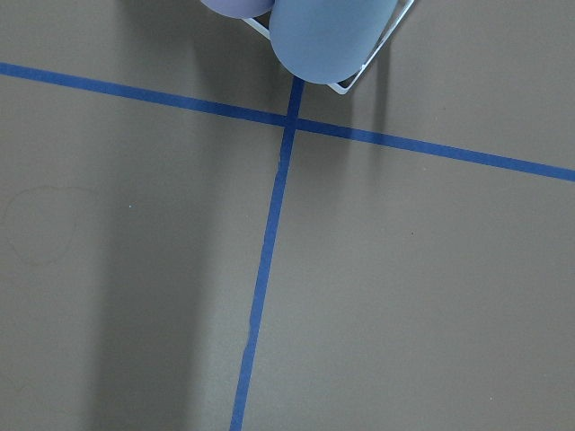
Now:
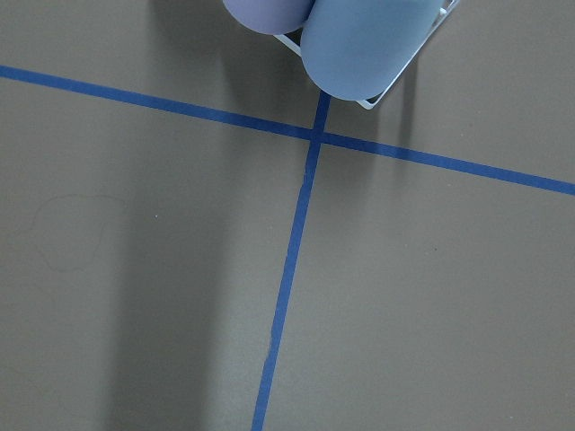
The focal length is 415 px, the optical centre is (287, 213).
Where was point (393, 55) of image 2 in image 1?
[359, 34]
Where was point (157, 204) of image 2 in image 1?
[131, 194]
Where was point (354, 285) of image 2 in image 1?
[332, 271]
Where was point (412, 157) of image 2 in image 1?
[387, 142]
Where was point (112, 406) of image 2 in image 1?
[91, 400]
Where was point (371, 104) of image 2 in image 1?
[344, 89]
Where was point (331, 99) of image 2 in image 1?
[304, 84]
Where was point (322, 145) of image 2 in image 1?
[297, 132]
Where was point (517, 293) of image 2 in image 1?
[494, 275]
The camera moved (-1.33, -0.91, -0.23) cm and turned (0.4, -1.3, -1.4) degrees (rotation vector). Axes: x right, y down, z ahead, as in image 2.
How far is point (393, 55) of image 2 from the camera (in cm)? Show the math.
Match in image 1: (359, 34)
Lens distortion: small
Without the rotation = (359, 34) rotated by (-0.4, 1.3, 1.4) degrees = (373, 39)
Disparity in x = 373 - 393 = -20 px
Pixels from centre = 373 - 287 = 86 px
Depth = (focal length * move right - pixels from centre * move ahead) / disparity = (415 * (-1.33) - 86 * (-0.23)) / (-20) = (-551.95 - (-19.78)) / (-20) = -532.17 / (-20) = 26.6 cm
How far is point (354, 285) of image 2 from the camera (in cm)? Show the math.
Match in image 1: (332, 271)
Lens distortion: small
Without the rotation = (332, 271) rotated by (-0.4, 1.3, 1.4) degrees = (340, 275)
Disparity in x = 340 - 354 = -14 px
Pixels from centre = 340 - 287 = 53 px
Depth = (focal length * move right - pixels from centre * move ahead) / disparity = (415 * (-1.33) - 53 * (-0.23)) / (-14) = (-551.95 - (-12.19)) / (-14) = -539.76 / (-14) = 38.6 cm
